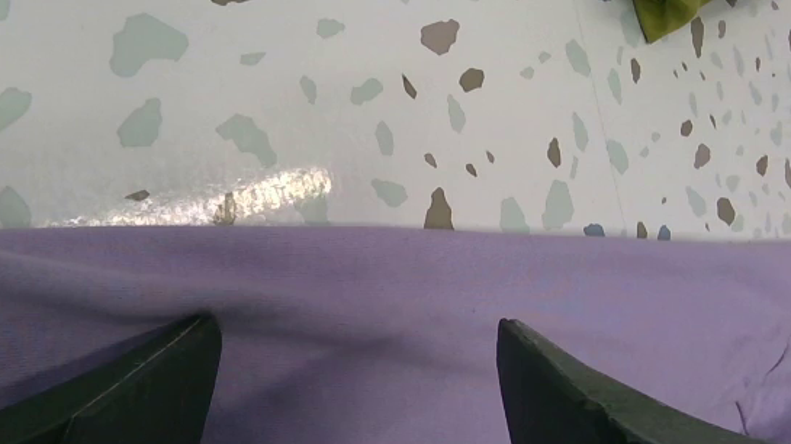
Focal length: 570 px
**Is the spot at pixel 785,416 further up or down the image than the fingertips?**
down

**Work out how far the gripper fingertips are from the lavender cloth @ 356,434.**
4.2 centimetres

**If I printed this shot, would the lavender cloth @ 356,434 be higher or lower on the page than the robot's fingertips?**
lower

